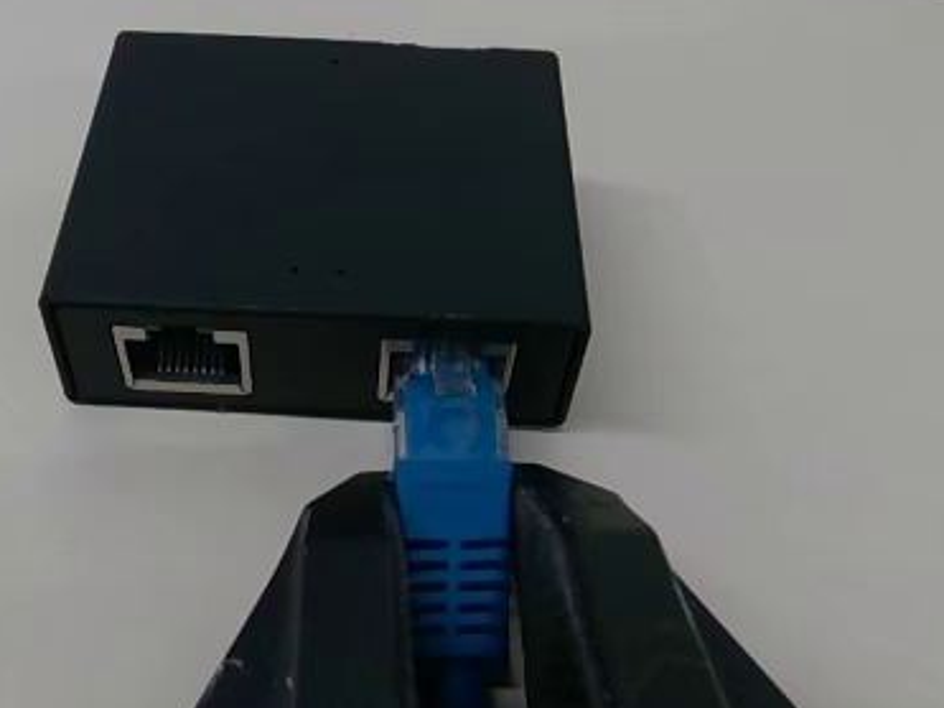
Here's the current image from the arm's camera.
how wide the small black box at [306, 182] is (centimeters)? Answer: 5.5 cm
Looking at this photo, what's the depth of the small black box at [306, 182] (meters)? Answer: 0.110 m
